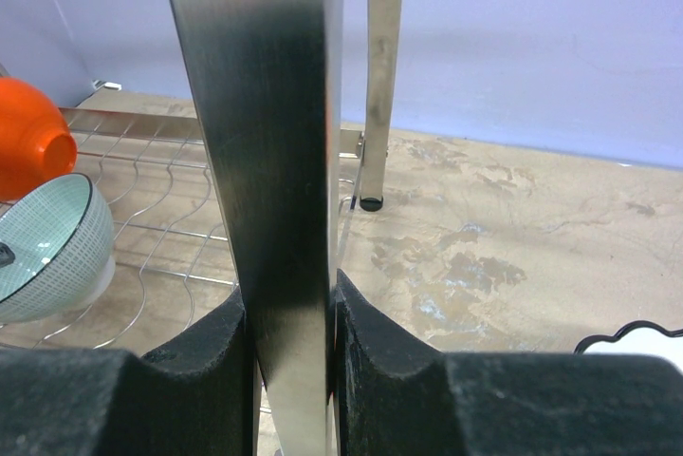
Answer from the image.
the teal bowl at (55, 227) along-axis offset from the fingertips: 4.2 inches
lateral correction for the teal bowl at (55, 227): left
